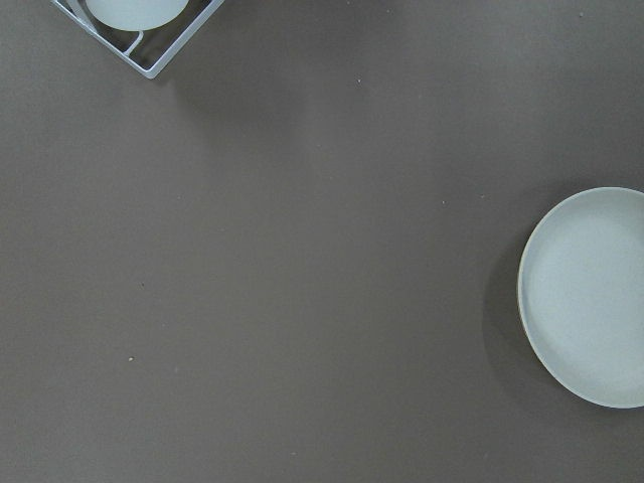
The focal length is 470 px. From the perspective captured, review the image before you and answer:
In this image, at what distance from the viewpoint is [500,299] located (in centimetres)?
43.6

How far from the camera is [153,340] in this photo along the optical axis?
387 mm

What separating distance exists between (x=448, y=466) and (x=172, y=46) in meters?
0.438

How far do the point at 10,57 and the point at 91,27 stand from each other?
0.236 ft

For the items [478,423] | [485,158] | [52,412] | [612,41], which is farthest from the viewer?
[612,41]

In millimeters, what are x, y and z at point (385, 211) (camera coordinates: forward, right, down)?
(426, 58, -30)

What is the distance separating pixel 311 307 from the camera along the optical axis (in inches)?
16.05

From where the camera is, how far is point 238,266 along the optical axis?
0.403 meters

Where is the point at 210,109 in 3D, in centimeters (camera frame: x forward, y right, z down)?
(41.3, -9.9, -11.9)

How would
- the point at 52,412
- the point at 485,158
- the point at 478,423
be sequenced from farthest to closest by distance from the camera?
the point at 485,158, the point at 478,423, the point at 52,412

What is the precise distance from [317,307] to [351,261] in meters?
0.051

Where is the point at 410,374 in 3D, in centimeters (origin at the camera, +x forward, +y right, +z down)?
(41.4, 7.7, 11.5)

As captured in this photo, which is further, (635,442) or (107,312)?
(635,442)

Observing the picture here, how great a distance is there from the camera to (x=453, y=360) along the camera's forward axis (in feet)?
1.383

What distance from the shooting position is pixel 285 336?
1.319 ft

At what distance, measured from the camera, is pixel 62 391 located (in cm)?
37.4

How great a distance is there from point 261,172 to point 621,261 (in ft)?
1.160

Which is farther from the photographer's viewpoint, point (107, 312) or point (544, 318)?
point (544, 318)

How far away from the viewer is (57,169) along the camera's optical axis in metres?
0.390

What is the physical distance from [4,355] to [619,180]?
22.82 inches

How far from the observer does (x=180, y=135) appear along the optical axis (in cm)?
40.7

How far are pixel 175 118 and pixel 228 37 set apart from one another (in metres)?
0.089

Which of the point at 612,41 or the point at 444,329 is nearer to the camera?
the point at 444,329
